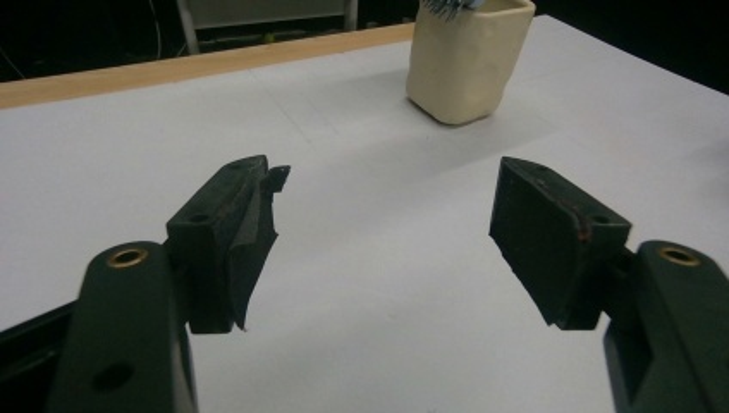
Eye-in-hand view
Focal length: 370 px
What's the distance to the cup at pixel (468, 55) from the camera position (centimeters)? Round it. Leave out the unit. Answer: 31
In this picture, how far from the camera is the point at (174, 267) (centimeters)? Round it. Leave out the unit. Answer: 8
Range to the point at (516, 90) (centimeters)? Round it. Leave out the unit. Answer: 44
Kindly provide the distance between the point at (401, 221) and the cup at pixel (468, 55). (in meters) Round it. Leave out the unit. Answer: 0.15
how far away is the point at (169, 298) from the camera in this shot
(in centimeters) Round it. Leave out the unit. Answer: 6
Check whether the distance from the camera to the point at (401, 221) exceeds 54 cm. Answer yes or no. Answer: No.
